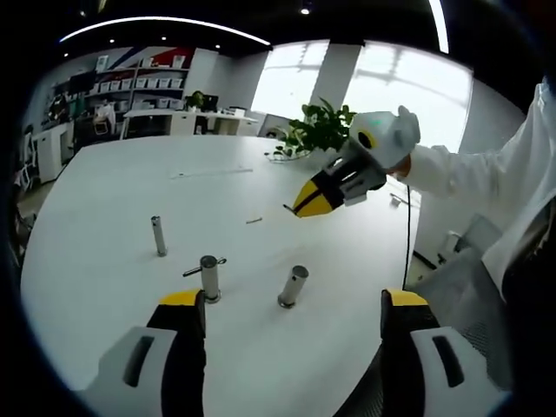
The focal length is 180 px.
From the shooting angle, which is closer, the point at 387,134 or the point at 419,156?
the point at 387,134

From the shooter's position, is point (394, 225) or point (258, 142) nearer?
point (394, 225)

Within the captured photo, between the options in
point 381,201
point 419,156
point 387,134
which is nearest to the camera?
point 387,134

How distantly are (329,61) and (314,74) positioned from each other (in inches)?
16.54

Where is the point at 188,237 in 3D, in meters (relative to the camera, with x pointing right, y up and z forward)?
(-0.169, -0.042, 0.273)

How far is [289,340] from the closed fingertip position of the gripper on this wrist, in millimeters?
114

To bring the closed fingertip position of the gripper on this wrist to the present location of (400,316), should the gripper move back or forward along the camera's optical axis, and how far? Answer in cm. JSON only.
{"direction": "back", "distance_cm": 4.4}

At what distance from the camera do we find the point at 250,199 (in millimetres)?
446

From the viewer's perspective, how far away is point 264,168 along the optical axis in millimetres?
675

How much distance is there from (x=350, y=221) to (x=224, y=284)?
1.255 feet

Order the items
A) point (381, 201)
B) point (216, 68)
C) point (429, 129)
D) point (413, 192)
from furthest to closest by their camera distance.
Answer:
1. point (216, 68)
2. point (429, 129)
3. point (413, 192)
4. point (381, 201)

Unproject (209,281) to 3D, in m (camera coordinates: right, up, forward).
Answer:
(-0.087, -0.075, 0.177)

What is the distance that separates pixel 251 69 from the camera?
3.654 metres

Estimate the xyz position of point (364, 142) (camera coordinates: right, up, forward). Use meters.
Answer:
(0.089, 0.084, 0.196)

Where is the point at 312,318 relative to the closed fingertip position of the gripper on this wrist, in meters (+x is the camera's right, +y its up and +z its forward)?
(0.027, -0.083, 0.100)

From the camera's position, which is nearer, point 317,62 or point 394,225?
point 394,225

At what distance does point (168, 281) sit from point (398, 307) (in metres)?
0.251

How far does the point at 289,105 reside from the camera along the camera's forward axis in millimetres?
3123

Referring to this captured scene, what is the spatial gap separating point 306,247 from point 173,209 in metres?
0.279

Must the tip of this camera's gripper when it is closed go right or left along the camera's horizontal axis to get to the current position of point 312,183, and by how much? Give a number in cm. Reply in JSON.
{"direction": "right", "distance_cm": 2.8}

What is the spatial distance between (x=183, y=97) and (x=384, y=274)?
5567 mm

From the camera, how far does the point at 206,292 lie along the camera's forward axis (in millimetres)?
187

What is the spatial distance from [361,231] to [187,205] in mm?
434

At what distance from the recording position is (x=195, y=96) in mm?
2424

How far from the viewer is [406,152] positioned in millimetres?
181

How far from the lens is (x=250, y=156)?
768 mm

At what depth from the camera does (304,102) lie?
9.463 ft
